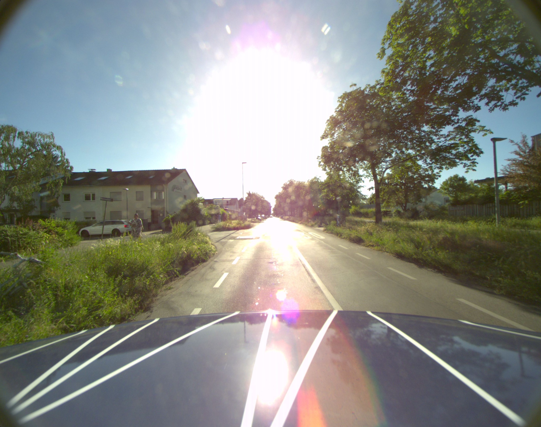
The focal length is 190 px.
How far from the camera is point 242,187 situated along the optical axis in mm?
24157

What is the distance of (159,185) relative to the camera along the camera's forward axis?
27656 millimetres

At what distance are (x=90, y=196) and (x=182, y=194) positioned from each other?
13.5 meters

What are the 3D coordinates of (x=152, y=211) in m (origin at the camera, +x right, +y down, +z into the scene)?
(-17.02, -0.66, 27.15)

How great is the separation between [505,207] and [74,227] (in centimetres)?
2788

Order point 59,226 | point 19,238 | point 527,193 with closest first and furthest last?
point 19,238 → point 59,226 → point 527,193

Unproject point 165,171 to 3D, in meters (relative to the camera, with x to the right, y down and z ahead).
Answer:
(-17.31, -7.19, 31.02)

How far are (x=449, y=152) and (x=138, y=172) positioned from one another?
38112 mm

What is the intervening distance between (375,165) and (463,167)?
15.3 ft

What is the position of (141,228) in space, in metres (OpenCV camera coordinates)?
(-7.54, 0.75, 11.03)

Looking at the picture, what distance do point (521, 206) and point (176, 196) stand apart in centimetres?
3512

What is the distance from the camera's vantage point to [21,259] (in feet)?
22.9

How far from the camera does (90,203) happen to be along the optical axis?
27.3 m

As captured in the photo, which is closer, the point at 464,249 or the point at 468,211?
the point at 464,249

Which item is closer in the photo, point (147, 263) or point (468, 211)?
point (147, 263)

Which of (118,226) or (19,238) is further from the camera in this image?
(118,226)

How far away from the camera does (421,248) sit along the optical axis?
654 cm

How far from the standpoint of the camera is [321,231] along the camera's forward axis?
57.1 ft

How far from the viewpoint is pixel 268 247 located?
9.55 m

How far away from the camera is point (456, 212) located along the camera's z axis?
17.1 meters

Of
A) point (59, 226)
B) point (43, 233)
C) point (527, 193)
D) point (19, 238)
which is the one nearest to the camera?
point (19, 238)

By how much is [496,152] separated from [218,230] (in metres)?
19.8

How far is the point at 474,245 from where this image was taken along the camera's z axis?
6.05 m
